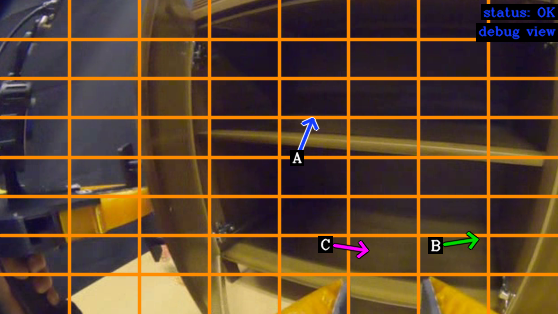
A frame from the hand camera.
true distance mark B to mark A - 39cm
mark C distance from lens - 45cm
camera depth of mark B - 41cm
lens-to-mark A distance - 51cm
